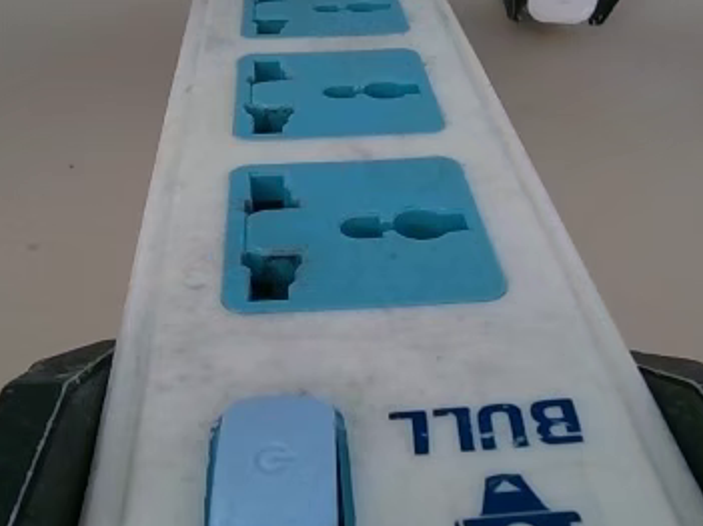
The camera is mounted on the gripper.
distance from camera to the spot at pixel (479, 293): 8.8 cm
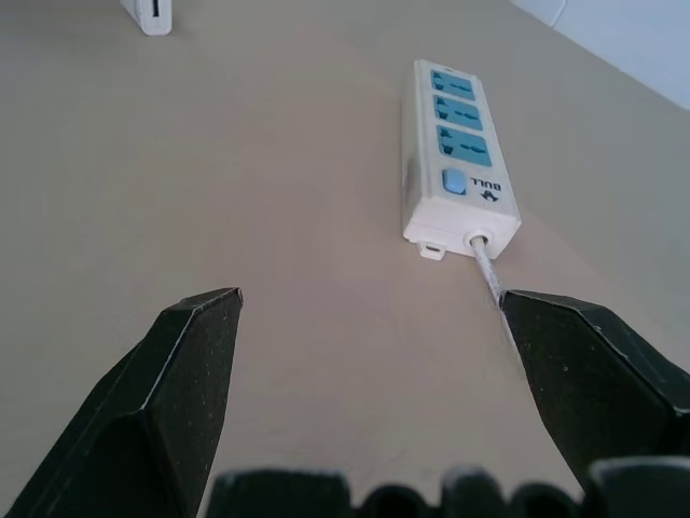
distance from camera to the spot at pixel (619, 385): 6.4 cm
